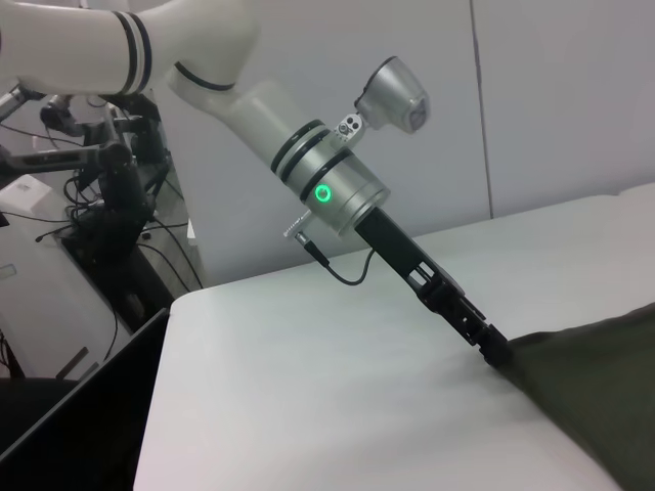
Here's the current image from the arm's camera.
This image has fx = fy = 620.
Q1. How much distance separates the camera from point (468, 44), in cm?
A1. Approximately 75.8 centimetres.

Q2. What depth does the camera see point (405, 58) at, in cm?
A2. Approximately 75.4 centimetres.

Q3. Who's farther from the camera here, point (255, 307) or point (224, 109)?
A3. Point (255, 307).

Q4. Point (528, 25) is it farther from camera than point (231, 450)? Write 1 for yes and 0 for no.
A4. 1

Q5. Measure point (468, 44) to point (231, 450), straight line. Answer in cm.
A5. Approximately 54.6 centimetres.

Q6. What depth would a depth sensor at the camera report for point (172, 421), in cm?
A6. Approximately 53.5 centimetres.

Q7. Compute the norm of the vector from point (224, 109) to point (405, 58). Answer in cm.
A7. Approximately 33.8 centimetres.

